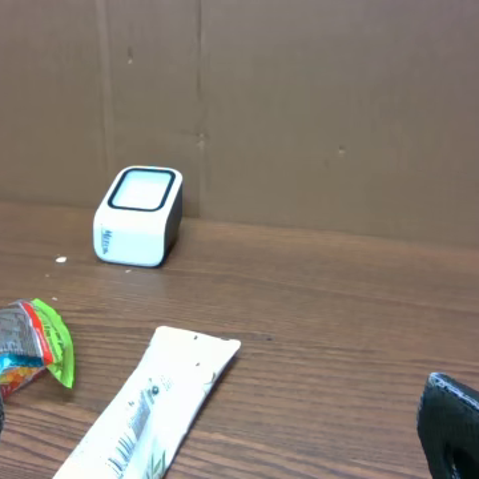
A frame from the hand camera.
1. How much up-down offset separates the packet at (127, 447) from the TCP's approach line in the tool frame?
13.6 centimetres down.
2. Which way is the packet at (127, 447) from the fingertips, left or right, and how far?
4.6 centimetres left.
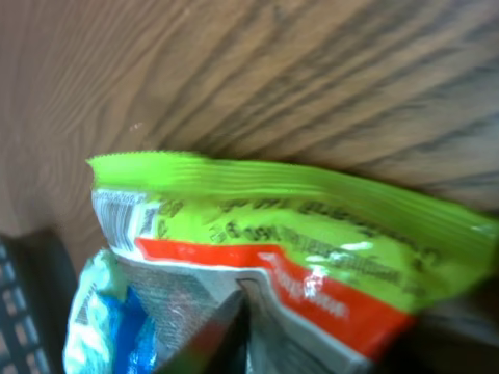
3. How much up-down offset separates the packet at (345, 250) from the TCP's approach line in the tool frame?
2.7 centimetres up.
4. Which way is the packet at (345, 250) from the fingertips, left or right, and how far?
1.1 centimetres right.
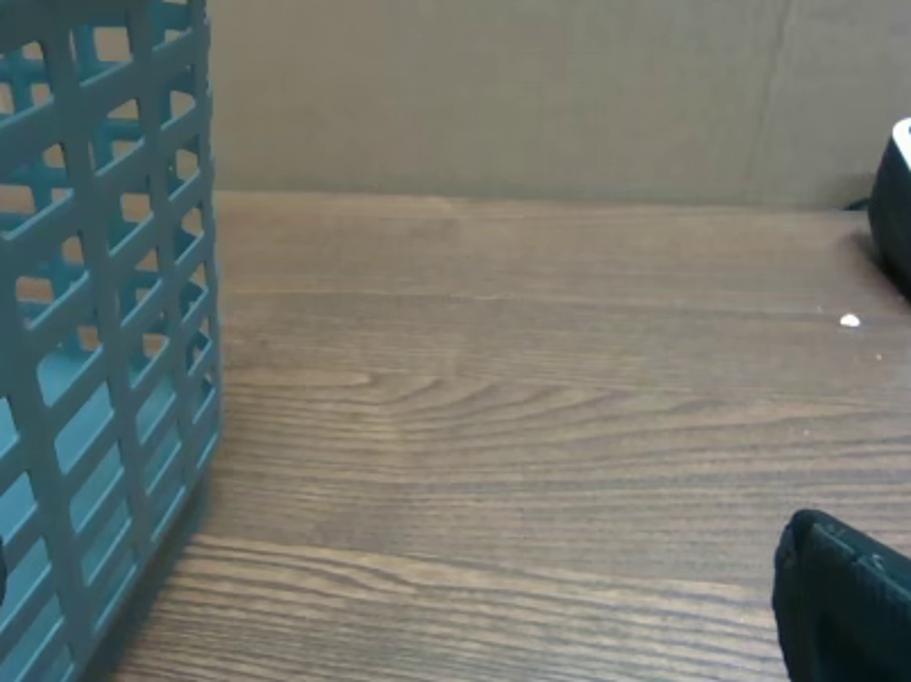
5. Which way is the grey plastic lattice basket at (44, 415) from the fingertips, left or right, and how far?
8.1 centimetres left.
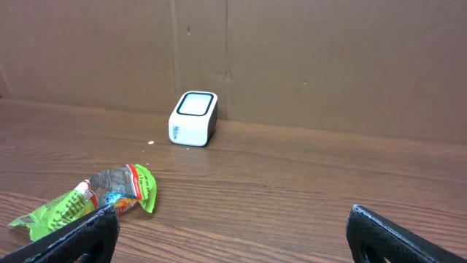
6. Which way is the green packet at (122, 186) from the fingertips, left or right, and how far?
15.6 centimetres left.
